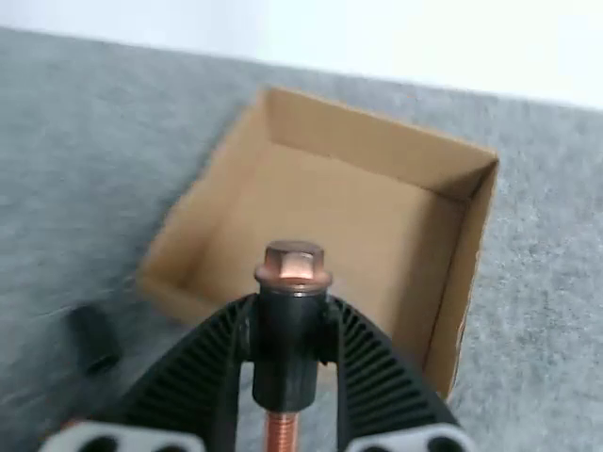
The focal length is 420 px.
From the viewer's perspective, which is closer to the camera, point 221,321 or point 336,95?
point 221,321

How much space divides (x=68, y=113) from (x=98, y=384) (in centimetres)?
21.4

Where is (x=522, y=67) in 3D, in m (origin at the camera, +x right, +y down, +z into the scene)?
(0.165, -0.126, 0.336)

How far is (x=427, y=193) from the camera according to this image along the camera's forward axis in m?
0.305

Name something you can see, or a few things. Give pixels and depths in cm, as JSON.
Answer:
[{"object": "cardboard box", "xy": [377, 152], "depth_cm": 29.8}, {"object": "sleeved bolt", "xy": [293, 268], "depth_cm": 11.6}]

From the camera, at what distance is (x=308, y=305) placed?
0.115 m

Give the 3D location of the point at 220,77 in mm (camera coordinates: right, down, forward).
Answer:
(-79, -126, 361)

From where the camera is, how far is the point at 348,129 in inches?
11.58

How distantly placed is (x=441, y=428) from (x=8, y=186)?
1.066 feet

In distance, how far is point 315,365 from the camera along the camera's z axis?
0.399 ft

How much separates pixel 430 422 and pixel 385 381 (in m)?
0.013

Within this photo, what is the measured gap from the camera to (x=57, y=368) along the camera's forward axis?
0.768 ft

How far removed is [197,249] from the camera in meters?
0.260

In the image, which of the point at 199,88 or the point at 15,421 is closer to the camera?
the point at 15,421

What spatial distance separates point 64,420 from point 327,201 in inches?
7.81

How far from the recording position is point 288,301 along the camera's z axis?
0.113 metres

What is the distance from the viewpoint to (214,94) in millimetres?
350

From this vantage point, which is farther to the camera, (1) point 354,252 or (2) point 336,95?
(2) point 336,95
